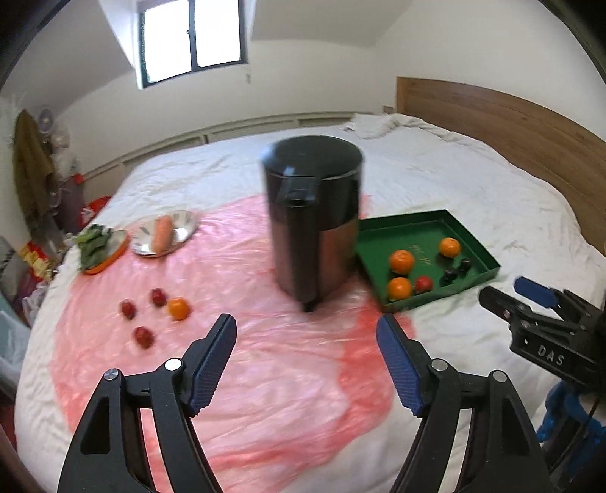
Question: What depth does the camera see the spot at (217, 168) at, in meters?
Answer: 0.871

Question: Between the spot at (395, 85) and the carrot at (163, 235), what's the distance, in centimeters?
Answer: 238.8

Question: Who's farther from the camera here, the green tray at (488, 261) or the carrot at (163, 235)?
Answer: carrot

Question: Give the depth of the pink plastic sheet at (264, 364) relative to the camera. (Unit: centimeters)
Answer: 27.1

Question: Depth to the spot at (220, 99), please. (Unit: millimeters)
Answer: 1499

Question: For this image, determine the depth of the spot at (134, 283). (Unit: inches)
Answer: 15.2

